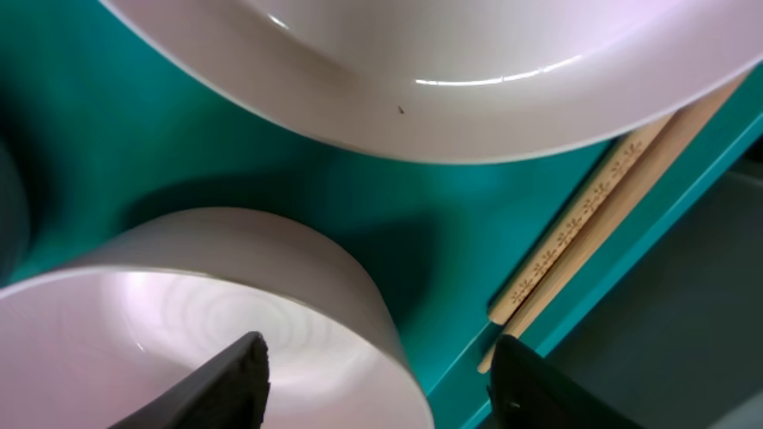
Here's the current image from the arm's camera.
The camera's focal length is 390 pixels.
Given the gripper's current pointing direction, how far ahead of the fingertips is the white bowl @ <117, 322>?
A) 0.8 centimetres
B) 2.8 centimetres
C) 1.5 centimetres
D) 0.4 centimetres
B
Tell me the sideways distance I'd have to cover to line up with the white bowl @ <117, 322>.
A) 8.6 centimetres to the right
B) 8.6 centimetres to the left
B
